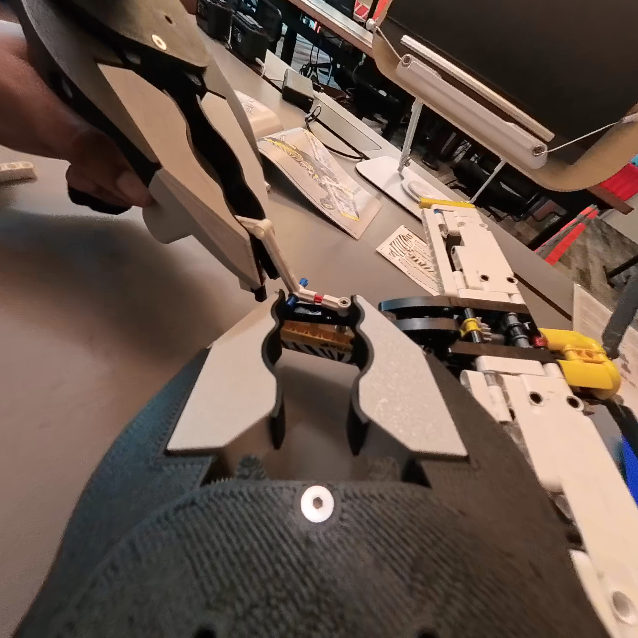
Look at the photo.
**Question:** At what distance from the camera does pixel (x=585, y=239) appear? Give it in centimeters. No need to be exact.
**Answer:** 385 centimeters

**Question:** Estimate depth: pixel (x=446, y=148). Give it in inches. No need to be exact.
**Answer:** 125 inches

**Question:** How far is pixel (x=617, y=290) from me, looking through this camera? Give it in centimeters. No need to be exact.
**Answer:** 308 centimeters

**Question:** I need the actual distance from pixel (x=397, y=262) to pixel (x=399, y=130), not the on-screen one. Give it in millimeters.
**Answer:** 3459 millimeters

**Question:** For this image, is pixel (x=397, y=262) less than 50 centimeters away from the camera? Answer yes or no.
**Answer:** Yes

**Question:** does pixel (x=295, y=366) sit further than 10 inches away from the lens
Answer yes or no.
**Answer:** No

